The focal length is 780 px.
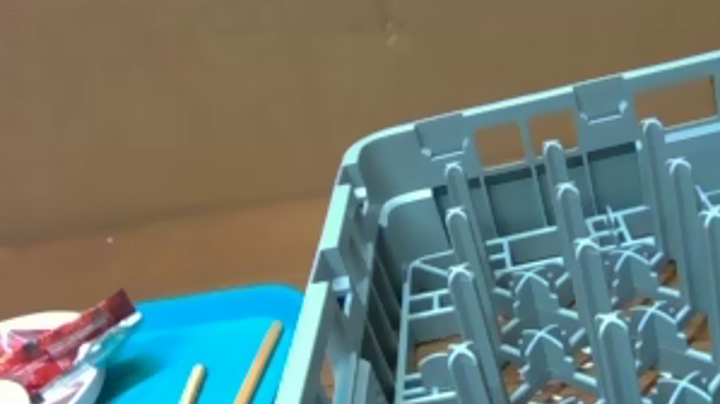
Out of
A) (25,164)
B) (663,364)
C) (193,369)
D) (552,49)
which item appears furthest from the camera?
(25,164)

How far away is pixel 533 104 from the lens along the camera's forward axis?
439mm

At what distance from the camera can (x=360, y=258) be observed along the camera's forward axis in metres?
0.384

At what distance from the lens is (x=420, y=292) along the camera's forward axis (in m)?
0.470

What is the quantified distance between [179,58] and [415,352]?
0.345 m

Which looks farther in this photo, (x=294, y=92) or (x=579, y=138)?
(x=294, y=92)

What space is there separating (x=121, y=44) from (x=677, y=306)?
481mm

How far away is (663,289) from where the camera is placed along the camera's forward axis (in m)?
0.387

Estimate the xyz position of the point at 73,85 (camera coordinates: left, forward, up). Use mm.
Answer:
(233, 686, 97)

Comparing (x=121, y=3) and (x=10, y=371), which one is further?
(x=121, y=3)

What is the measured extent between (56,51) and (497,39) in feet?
1.182

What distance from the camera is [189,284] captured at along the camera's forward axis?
23.44 inches

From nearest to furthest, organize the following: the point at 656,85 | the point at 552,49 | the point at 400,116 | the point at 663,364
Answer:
the point at 663,364 < the point at 656,85 < the point at 552,49 < the point at 400,116

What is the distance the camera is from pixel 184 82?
0.660 metres

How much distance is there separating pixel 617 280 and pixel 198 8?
0.397 m

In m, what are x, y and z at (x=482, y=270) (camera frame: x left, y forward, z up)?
(-0.066, 0.412, -0.036)

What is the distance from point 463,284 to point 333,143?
1.156 ft

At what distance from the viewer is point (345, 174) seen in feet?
1.407

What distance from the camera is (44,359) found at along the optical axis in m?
0.460

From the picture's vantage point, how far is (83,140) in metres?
0.709

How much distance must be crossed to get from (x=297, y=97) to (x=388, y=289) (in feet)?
0.842

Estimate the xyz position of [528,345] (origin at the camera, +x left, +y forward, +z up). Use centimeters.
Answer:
(-7.8, 35.4, -6.6)
